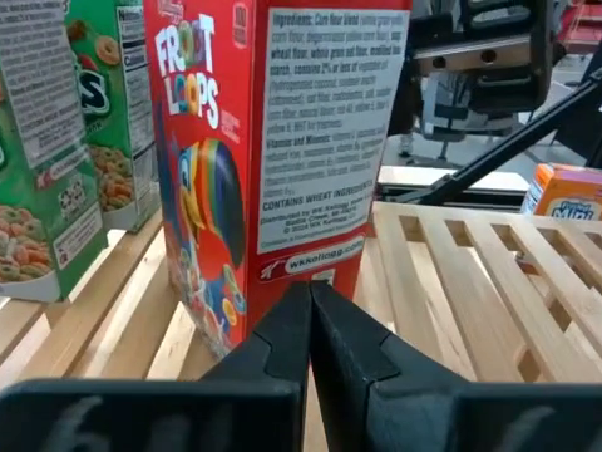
[request] What's the front-to-back distance from the red-pink box at (272, 150) to the orange box at (580, 192), relative to the camera? No need to be exact.
[reply] approx. 35 centimeters
[request] What's the front-to-back distance from the spot at (223, 148) to the spot at (508, 200), relative to the camera? No need to be exact.
[reply] approx. 50 centimeters
[request] What's the front-to-back distance from the spot at (271, 37) to the spot at (418, 310), relative to the camera? No need to be exact.
[reply] approx. 10 centimeters
[request] What's the front-to-back distance from the spot at (167, 132) to the spot at (410, 299), relative to the camera? No need to be exact.
[reply] approx. 6 centimeters
[request] Tell me the distance between the camera and the spot at (105, 44). No need to be exact.
[reply] approx. 17 centimeters
[request] If you stretched a string from the red-pink box at (272, 150) straight to the orange box at (580, 192), how long would it be? No need to be exact.
[reply] approx. 46 centimeters
